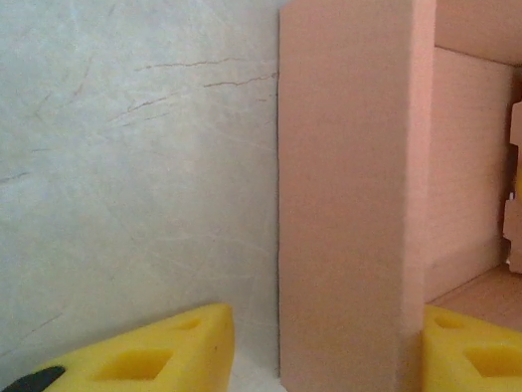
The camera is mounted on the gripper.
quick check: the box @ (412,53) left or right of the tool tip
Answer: right
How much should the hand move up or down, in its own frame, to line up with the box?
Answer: 0.063 metres up
